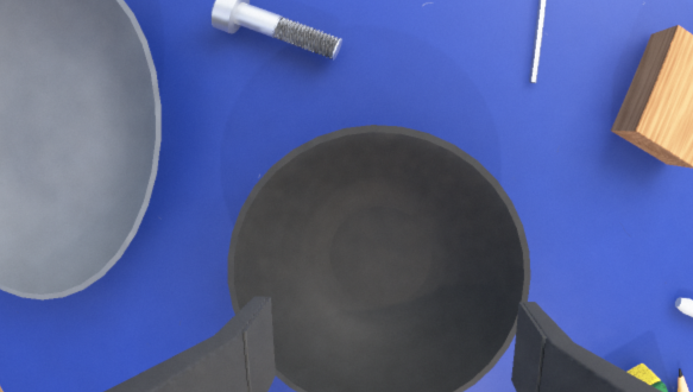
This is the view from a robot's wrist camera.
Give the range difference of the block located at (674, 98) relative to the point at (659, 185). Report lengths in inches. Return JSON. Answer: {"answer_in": -1.4}
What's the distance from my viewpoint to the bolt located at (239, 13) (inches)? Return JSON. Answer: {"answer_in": 9.6}
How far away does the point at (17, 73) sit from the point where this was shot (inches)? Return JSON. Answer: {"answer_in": 10.7}
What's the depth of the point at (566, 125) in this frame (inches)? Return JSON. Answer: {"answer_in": 9.9}
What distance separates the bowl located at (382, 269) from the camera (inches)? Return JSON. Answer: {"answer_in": 10.5}
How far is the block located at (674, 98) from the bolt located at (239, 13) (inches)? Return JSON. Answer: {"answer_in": 8.7}
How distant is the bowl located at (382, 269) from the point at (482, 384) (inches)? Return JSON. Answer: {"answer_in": 3.6}
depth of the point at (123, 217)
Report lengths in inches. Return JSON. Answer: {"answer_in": 10.2}
